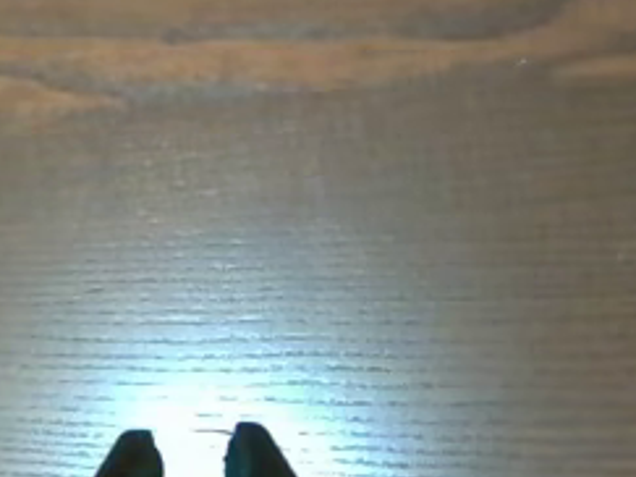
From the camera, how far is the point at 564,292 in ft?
0.92

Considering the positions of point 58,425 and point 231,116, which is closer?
point 231,116

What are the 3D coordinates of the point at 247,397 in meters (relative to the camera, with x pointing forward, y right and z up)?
(0.296, -0.025, -0.054)

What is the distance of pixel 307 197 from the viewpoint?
0.28 m

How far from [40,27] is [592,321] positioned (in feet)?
0.68

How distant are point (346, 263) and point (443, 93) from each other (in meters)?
0.06

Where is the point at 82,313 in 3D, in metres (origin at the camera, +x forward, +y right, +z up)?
(0.298, -0.085, -0.027)

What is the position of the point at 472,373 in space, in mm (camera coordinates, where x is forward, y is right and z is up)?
(286, 48, -43)

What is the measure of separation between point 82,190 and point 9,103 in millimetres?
42

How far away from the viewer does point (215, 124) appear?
28.4 cm

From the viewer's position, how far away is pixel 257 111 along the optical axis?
28.2 centimetres

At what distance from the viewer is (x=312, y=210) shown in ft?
0.93

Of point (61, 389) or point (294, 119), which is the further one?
point (61, 389)

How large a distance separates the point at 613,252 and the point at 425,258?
56mm

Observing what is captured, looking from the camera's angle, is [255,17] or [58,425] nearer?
[255,17]

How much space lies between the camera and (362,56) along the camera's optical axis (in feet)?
0.91

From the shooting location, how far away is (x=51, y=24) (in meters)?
0.29

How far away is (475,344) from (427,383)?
20 mm

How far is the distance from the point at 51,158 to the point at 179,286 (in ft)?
0.21

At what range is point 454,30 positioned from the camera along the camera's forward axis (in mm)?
272

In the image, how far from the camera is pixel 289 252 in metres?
0.29
